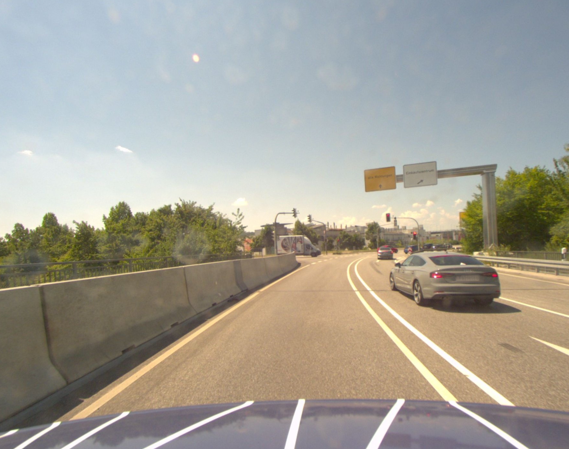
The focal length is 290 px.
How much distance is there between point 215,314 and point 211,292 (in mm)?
684

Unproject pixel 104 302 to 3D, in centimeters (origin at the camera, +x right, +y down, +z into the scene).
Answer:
(-256, 114, 429)

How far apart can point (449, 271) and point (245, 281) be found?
24.2 feet

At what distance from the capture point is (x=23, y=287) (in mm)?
6247

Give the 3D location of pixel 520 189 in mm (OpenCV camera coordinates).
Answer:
(21059, -3098, 25226)

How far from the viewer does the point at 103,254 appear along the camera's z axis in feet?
109

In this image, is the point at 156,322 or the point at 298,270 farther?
the point at 298,270

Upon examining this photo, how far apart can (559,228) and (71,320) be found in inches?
1235

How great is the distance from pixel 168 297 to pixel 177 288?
521mm

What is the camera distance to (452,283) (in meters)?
5.61

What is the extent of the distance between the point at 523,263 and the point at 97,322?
18.1 m

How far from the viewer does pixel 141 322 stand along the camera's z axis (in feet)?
16.4

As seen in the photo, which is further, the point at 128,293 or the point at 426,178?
the point at 426,178

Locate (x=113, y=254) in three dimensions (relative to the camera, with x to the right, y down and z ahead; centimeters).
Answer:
(-1913, 360, 3414)

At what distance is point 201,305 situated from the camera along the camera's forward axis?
24.0 feet

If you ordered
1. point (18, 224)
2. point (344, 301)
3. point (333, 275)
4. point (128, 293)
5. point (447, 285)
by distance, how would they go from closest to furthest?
1. point (128, 293)
2. point (447, 285)
3. point (344, 301)
4. point (333, 275)
5. point (18, 224)

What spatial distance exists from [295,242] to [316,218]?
6115mm

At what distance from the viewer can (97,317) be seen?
4097 millimetres

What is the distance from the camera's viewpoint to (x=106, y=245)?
36.2 meters

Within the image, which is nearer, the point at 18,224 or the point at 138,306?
the point at 138,306

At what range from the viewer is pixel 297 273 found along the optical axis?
19.0 meters

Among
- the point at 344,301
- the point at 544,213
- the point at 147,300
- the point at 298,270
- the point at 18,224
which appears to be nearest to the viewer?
the point at 147,300

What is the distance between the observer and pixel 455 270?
579 centimetres
